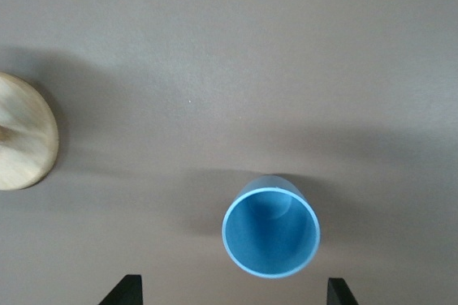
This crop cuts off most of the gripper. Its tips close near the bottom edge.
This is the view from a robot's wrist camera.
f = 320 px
Relative to the jaws, the side-to-side position of the cup is 29 millimetres to the right.
The forward offset of the cup from the gripper's fingertips along the approach axis is 192 millimetres.
